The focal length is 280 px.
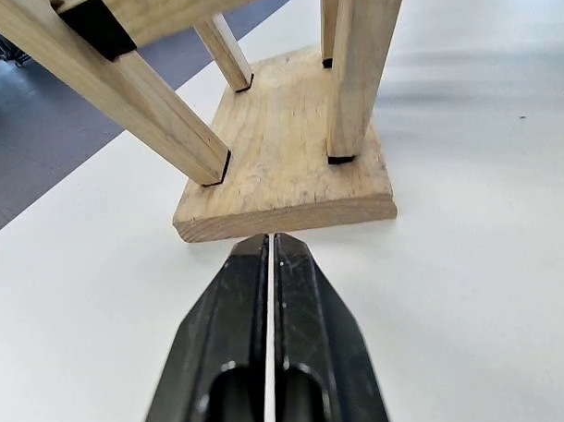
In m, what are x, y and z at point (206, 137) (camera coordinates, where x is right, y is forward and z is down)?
(-0.054, 0.204, -0.053)

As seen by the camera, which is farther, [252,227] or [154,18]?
[252,227]

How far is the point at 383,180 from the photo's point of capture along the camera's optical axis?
0.156 meters

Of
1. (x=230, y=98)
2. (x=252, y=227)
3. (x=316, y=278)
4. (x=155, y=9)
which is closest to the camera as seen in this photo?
(x=316, y=278)

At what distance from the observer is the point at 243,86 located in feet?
0.967

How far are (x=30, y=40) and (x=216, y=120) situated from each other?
0.163 m

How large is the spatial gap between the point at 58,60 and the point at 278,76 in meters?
0.209

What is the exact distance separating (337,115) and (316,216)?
5.7 cm

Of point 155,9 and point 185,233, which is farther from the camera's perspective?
point 185,233

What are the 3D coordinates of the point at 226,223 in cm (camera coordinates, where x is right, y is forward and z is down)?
(-3.8, 18.6, 0.9)

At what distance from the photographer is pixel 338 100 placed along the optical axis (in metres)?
0.147

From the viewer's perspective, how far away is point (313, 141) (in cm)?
20.5

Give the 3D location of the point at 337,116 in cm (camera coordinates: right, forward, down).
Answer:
(3.0, 15.5, -5.1)

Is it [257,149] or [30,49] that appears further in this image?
[257,149]

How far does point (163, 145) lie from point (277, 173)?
0.074 metres

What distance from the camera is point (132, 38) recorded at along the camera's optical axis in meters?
0.130

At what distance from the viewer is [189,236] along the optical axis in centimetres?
20.0

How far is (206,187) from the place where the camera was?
0.206m

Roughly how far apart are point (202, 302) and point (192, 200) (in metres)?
0.149

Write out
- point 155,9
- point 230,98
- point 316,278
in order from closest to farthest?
point 316,278, point 155,9, point 230,98

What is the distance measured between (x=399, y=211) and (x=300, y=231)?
0.060 metres

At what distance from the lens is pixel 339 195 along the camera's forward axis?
0.159 m

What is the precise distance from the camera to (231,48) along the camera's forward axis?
10.74 inches
